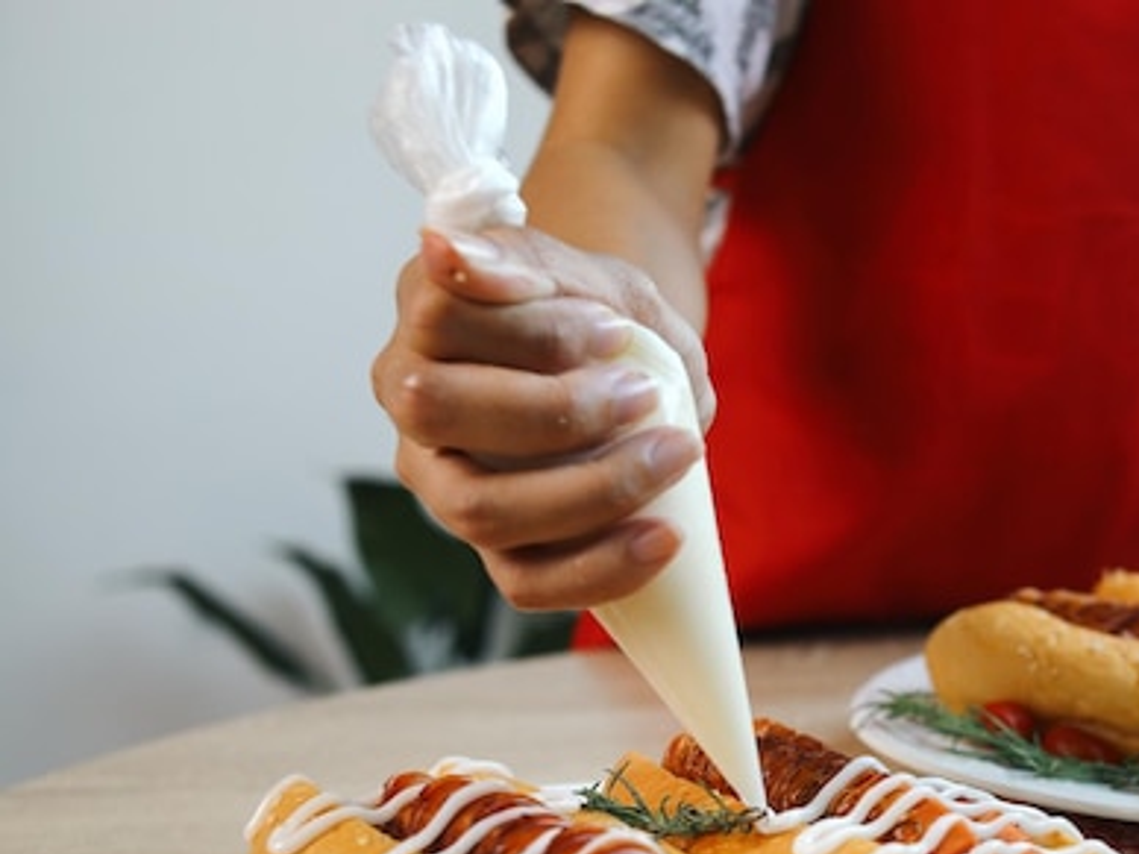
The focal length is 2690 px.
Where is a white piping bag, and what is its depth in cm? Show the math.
Location: (482, 195)
Endpoints: (412, 24), (764, 805)
Size in the image = sqrt((764 - 412)^2 + (805 - 24)^2) = 857 px
Physical size: about 23.2 cm
Distance = focal length * physical size / size in the image = 2690 * 23.2 / 857 = 72.8 cm
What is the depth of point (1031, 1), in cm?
120.6
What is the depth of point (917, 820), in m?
0.699
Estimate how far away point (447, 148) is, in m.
0.679
